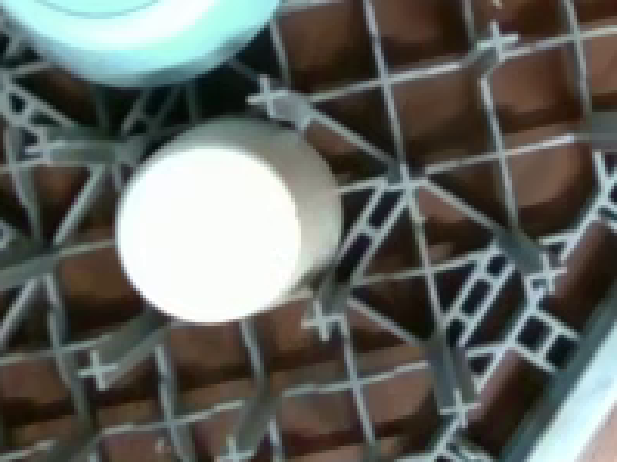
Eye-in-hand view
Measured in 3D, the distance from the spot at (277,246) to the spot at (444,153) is 0.115 m.
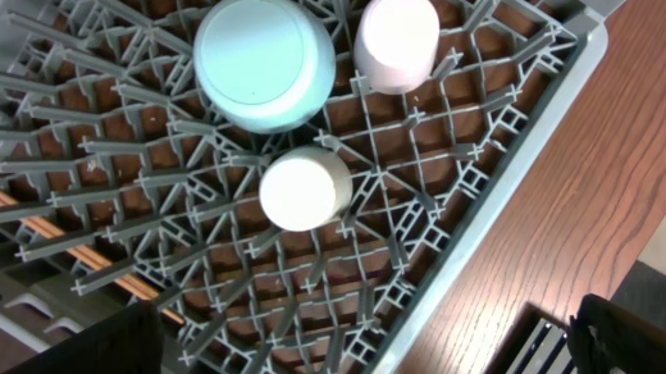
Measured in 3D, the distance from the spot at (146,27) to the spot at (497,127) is 0.351 m.
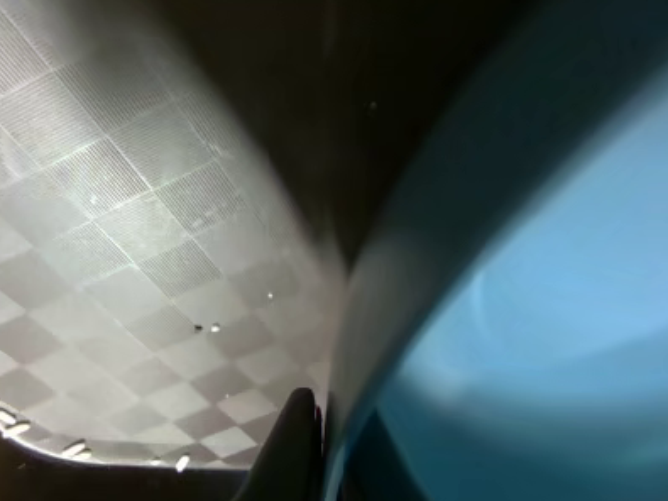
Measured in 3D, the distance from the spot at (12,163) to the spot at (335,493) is 0.071 m.
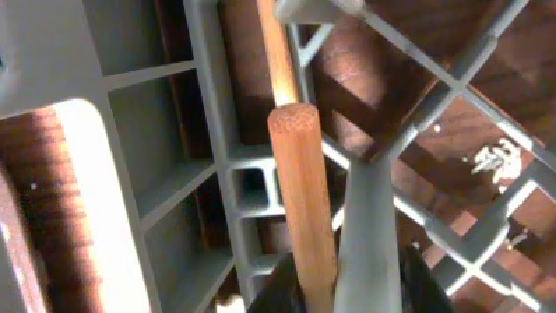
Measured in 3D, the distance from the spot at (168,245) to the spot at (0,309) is 0.061 m.
